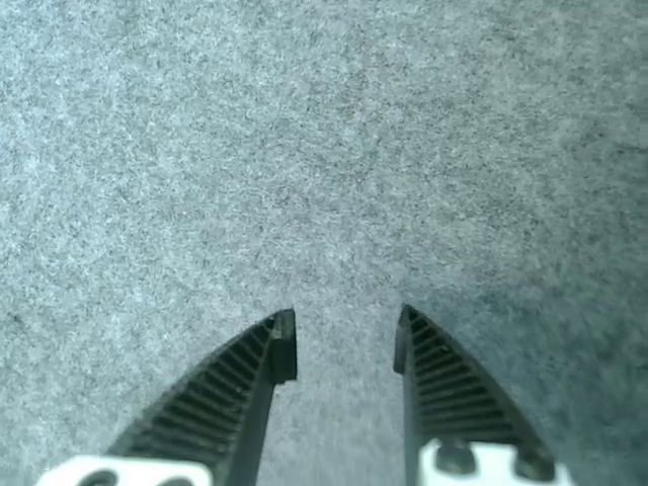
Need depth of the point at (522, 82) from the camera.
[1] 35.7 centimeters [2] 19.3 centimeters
[2]
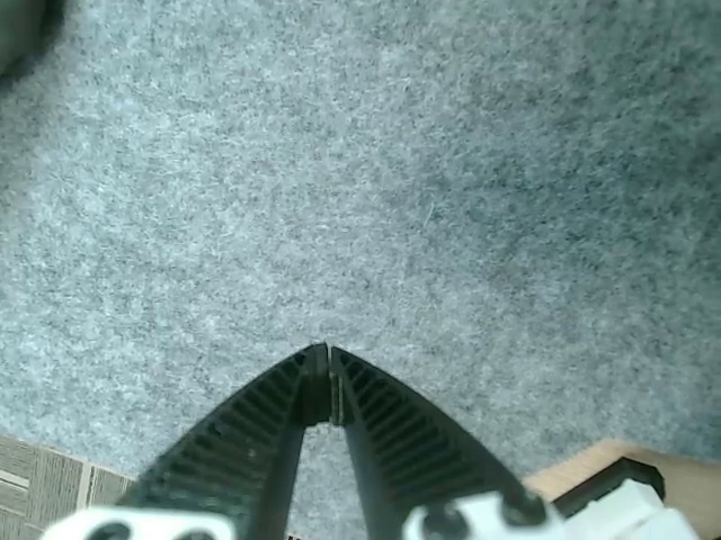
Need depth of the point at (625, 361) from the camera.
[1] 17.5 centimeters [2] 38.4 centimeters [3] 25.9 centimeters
[1]
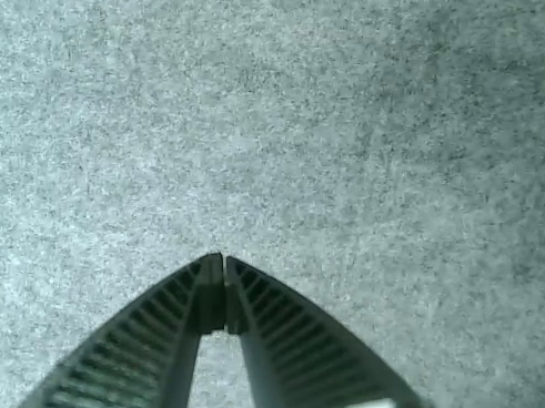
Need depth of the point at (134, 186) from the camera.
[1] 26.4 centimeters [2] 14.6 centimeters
[1]
